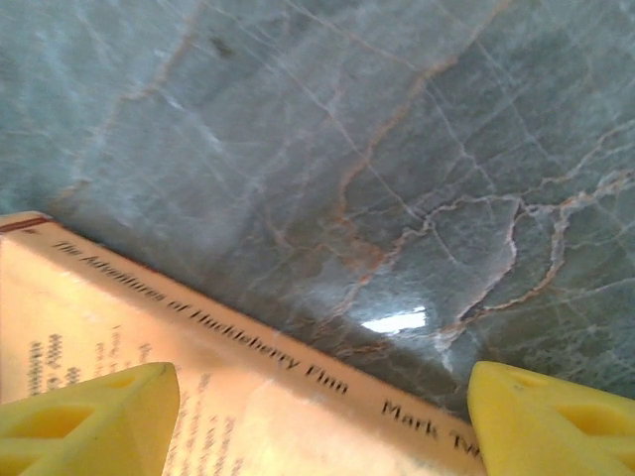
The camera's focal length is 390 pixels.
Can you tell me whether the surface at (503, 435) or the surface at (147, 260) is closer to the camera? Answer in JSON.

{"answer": "surface at (503, 435)"}

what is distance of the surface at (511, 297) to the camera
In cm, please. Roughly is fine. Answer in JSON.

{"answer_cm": 9}

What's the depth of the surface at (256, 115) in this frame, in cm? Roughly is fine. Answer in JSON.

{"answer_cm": 9}

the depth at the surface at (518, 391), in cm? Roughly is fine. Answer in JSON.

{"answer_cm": 7}

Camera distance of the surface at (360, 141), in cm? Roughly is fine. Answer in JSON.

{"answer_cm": 9}

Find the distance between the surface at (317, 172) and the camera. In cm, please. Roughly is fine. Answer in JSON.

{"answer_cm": 9}

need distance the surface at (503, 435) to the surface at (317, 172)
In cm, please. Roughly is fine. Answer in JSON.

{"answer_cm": 7}

